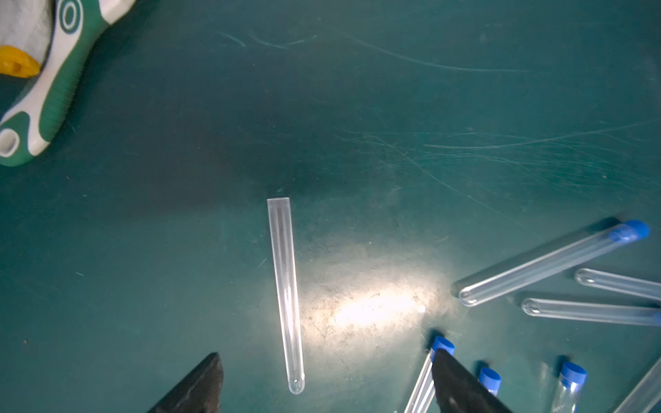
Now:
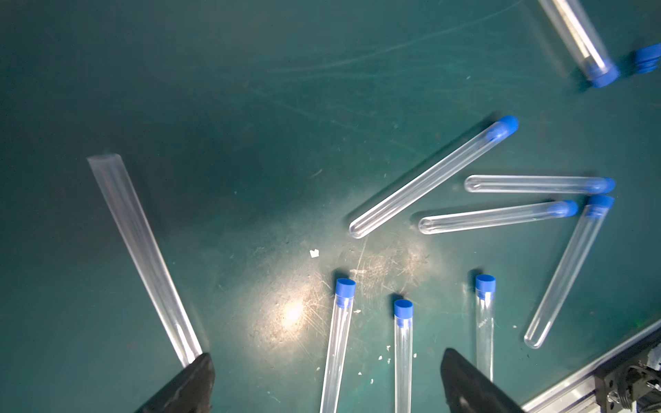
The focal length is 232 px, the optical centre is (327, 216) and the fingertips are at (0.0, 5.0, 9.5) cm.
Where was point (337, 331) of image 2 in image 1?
[421, 382]
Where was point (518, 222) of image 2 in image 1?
[620, 322]
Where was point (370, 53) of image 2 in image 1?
[518, 142]
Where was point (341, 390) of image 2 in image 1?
out of view
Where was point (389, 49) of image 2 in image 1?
[536, 141]
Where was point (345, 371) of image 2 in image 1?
out of view
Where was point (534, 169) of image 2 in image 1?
[646, 273]
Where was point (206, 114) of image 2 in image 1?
[365, 173]
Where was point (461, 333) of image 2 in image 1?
[532, 411]
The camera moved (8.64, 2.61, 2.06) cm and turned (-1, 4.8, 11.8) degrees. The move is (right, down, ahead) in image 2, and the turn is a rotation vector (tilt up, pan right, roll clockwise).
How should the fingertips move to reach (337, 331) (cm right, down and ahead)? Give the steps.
Match in image 1: (421, 382)
Lens distortion: small
Corrected for the turn = (421, 382) rotated by (1, -4.8, -11.8) degrees = (428, 351)
Disparity in x = 428 − 337 = 91 px
Pixels from centre = 428 − 327 = 101 px
Depth = (focal length × move right − pixels from centre × move ahead) ÷ disparity = (232 × 8.64 − 101 × 2.06) ÷ 91 = (2004.48 − 208.06) ÷ 91 = 1796.42 ÷ 91 = 19.7 cm
Right of the camera ≈ 0.9 cm
Down from the camera ≈ 9.1 cm
From the fingertips = (right, down, depth) − fingertips = (0.9, 9.1, 19.7) − (0.0, 5.0, 9.5) = (0.9, 4.1, 10.2) cm
Would the fingertips close on that exact spot? no
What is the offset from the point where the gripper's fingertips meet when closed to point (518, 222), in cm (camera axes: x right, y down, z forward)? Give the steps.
Match in image 1: (620, 322)
Lens distortion: small
Corrected for the turn = (620, 322) rotated by (1, -4.8, -11.8) degrees = (586, 254)
Disparity in x = 586 − 518 = 68 px
Pixels from centre = 586 − 327 = 259 px
Depth = (focal length × move right − pixels from centre × move ahead) ÷ disparity = (232 × 8.64 − 259 × 2.06) ÷ 68 = (2004.48 − 533.54) ÷ 68 = 1470.94 ÷ 68 = 21.6 cm
Right of the camera ≈ 17.9 cm
Down from the camera ≈ 0.4 cm
From the fingertips = (right, down, depth) − fingertips = (17.9, 0.4, 21.6) − (0.0, 5.0, 9.5) = (17.9, -4.6, 12.1) cm
Would the fingertips close on that exact spot? no
